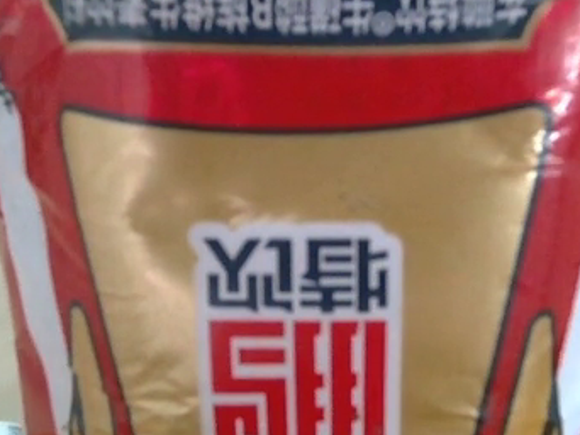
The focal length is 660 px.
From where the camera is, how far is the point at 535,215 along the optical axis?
0.052 metres

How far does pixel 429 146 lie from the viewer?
0.052 meters

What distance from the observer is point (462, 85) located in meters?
0.052

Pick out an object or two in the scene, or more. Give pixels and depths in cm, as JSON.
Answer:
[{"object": "red-and-gold-labelled bottle", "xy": [317, 236], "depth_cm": 5.3}]

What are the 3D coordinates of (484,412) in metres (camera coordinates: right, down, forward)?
(0.016, 0.016, 0.053)

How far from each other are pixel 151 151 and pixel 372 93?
0.018 meters

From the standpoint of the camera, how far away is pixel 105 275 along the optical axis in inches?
2.15

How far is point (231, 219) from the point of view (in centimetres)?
5.3

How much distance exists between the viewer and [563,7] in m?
0.050

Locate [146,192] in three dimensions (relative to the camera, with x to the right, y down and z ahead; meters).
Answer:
(-0.011, -0.002, 0.054)

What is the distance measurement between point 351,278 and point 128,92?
0.076ft

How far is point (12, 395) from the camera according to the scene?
1.252 ft

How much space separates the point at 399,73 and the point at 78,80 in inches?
1.00

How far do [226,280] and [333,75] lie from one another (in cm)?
1.8

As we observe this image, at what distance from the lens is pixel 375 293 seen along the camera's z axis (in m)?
0.053
